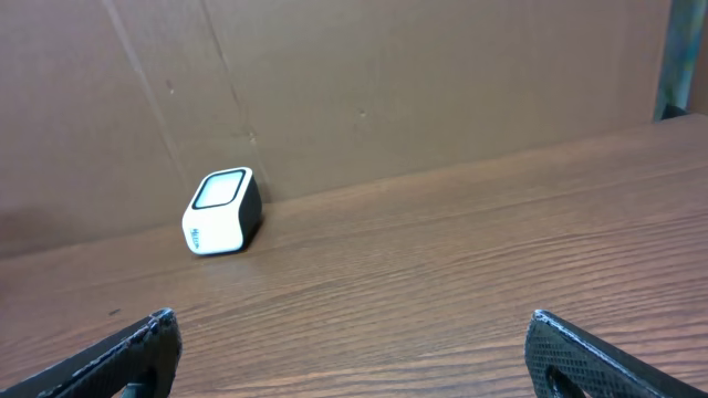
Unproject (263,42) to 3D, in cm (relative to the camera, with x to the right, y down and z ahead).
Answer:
(-13.3, -23.7, 54.7)

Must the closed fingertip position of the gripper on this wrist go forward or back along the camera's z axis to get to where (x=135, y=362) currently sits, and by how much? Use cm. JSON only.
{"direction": "back", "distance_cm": 1.9}

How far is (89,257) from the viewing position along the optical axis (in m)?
0.628

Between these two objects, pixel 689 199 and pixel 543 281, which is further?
pixel 689 199

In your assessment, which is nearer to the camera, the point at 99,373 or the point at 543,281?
the point at 99,373

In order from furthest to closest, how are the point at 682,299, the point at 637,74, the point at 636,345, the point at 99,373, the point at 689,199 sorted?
the point at 637,74 → the point at 689,199 → the point at 682,299 → the point at 636,345 → the point at 99,373

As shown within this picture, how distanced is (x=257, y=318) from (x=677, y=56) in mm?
743

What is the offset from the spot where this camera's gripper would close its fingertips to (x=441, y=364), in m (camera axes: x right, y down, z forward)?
(0.073, 0.098, 0.189)

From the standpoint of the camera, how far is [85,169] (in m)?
0.641

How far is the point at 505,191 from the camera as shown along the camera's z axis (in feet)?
1.637

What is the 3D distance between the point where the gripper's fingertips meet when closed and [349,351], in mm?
243

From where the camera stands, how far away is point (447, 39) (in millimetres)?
540

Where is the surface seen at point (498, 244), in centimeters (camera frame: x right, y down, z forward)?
(16.4, 5.3, 39.8)

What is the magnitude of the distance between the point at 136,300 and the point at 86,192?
31.8 cm

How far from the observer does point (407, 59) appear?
1.814 feet

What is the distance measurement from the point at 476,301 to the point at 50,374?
0.327 meters

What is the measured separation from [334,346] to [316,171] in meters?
0.362

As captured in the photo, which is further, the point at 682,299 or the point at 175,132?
the point at 175,132

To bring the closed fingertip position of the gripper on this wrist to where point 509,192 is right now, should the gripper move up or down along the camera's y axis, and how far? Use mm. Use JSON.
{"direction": "up", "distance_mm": 41}

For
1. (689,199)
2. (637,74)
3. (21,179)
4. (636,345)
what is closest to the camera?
(636,345)

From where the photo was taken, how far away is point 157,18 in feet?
1.755

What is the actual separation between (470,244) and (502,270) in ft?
0.180

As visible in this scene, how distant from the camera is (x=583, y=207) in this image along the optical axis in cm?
42.5

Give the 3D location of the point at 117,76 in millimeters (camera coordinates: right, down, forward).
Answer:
(-375, -194, 572)

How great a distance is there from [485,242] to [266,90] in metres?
0.404

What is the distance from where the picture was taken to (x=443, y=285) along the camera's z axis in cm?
36.3

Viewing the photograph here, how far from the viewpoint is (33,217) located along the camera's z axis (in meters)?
0.684
